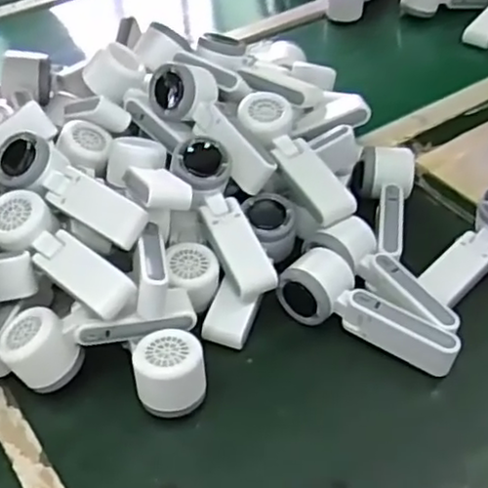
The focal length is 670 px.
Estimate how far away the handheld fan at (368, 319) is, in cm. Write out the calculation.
Edges: (287, 268), (446, 374)
Actual size ~ 17.5 cm
Apparent size = sqrt((446 - 287)**2 + (374 - 268)**2) = 191 px
Depth = focal length * actual size / apparent size = 670 * 17.5 / 191 = 61.4 cm
